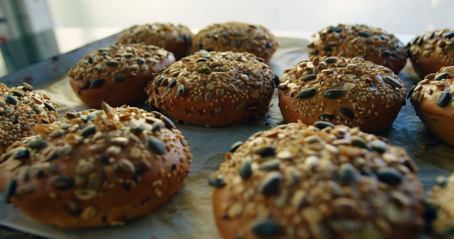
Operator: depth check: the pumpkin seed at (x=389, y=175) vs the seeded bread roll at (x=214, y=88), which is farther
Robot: the seeded bread roll
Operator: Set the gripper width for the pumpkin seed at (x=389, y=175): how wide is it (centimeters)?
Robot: roughly 0.7cm
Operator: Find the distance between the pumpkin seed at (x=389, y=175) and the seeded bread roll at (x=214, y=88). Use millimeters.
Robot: roughly 151mm
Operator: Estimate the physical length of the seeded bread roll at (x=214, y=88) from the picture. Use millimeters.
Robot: roughly 95mm
